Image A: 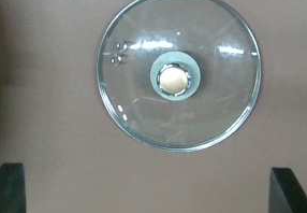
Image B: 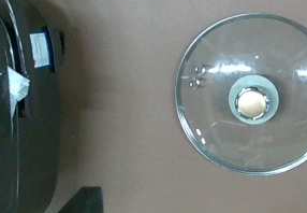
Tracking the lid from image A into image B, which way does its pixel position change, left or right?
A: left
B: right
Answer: B
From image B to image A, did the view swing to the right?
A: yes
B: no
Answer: A
